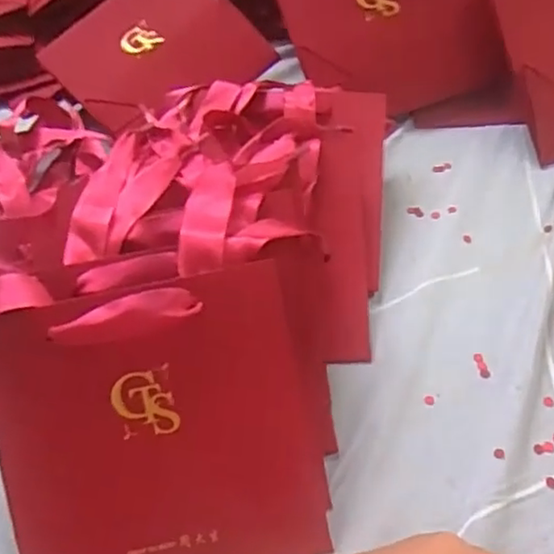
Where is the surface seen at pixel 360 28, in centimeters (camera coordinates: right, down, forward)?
(6.4, -18.9, 50.1)

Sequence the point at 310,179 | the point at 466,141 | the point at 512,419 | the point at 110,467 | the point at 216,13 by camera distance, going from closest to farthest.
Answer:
the point at 110,467 → the point at 512,419 → the point at 310,179 → the point at 466,141 → the point at 216,13

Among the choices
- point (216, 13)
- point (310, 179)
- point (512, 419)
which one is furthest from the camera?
point (216, 13)

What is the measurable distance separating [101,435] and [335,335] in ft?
0.46

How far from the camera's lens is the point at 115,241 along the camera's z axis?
327 mm

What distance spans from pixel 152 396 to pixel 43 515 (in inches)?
2.84

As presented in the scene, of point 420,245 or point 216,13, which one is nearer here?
point 420,245

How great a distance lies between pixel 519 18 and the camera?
0.46 metres

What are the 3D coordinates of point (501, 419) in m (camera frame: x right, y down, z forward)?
(0.116, 0.073, 0.322)

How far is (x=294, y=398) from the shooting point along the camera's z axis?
11.57 inches

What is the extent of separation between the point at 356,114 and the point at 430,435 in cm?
22.0

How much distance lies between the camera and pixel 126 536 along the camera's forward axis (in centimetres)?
28.1

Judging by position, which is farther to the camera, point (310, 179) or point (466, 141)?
point (466, 141)

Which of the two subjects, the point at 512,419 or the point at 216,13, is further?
the point at 216,13

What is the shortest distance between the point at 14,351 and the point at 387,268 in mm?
224

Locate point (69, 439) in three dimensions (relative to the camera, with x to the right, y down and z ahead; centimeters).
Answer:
(-9.1, 7.1, 27.9)

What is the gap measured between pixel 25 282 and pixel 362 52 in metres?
0.33

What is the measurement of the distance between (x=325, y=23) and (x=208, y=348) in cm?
31.8

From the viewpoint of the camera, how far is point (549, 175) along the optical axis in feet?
1.46

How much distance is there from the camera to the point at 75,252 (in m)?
0.32

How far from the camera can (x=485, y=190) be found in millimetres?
441

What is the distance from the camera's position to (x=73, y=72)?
0.53 meters

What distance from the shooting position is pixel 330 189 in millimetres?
392
